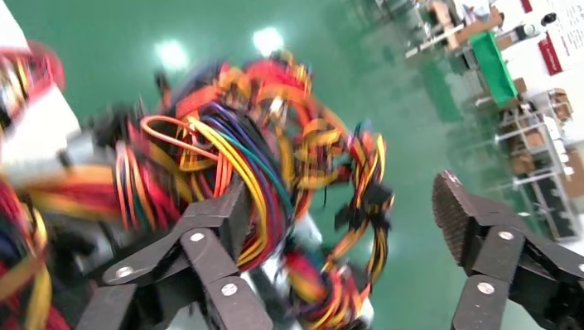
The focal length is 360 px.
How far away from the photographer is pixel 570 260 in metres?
0.090

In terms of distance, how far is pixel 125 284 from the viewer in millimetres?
92

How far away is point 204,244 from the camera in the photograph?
103 millimetres

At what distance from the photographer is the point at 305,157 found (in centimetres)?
27.9

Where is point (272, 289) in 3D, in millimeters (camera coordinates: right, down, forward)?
(-16, 102, 294)

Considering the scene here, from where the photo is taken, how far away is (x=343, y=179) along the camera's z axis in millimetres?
307

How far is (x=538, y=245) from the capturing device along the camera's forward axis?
9.6 centimetres

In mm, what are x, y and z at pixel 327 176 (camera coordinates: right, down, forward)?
(30, 10, 296)

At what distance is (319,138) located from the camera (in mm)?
269

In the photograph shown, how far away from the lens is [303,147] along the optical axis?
27.5 cm

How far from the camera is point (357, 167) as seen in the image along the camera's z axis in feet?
0.998
